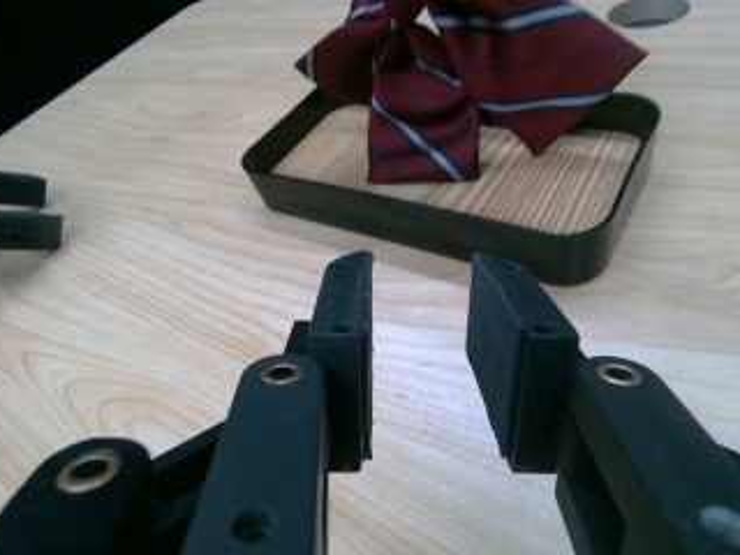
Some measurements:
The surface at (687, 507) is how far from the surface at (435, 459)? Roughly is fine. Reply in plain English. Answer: Just about 129 millimeters.
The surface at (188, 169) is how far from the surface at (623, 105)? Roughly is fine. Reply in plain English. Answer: Just about 276 millimeters.
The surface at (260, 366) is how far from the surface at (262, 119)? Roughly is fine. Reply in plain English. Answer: Just about 336 millimeters.
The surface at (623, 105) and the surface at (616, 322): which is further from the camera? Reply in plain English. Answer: The surface at (623, 105) sits farther back.
